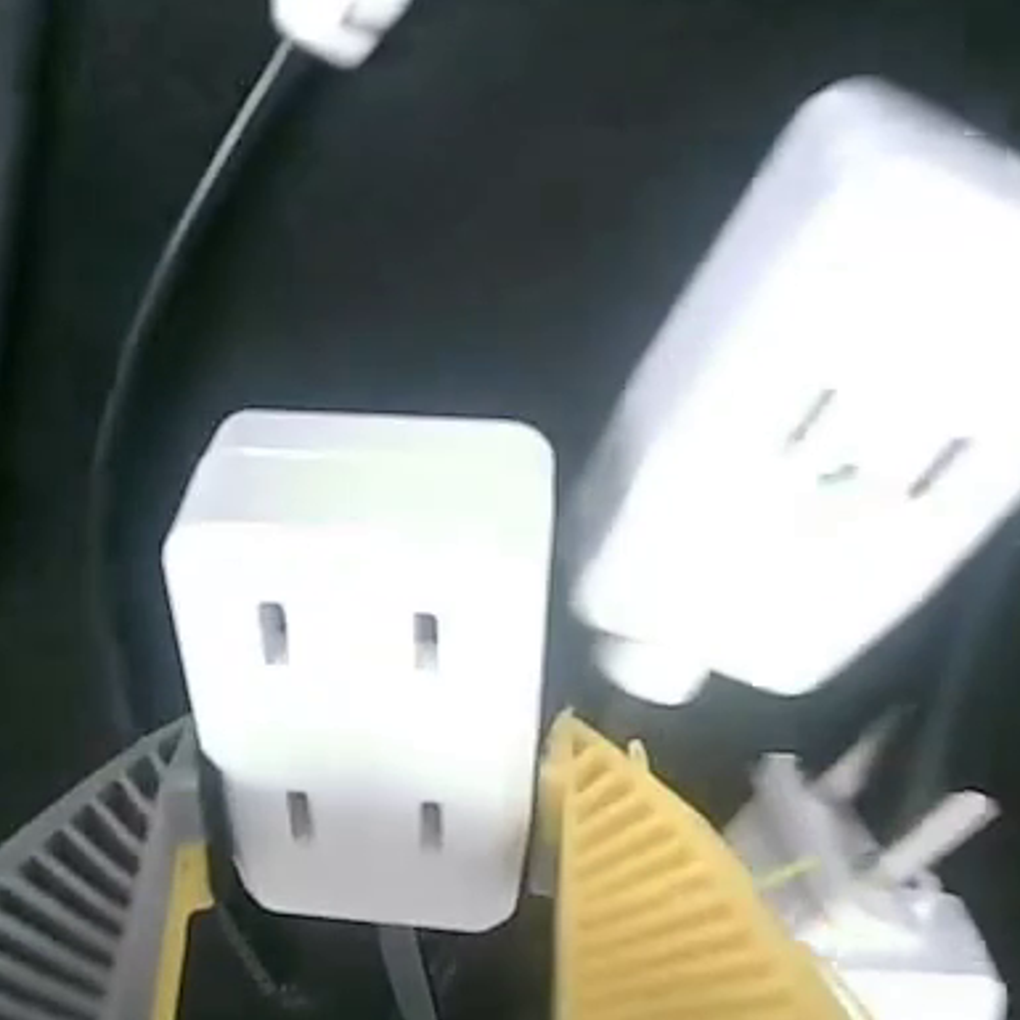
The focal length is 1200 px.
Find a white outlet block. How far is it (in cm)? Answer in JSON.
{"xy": [356, 560], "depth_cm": 10.0}
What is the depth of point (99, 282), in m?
0.118
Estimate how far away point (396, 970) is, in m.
0.159
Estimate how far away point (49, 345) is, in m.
0.122
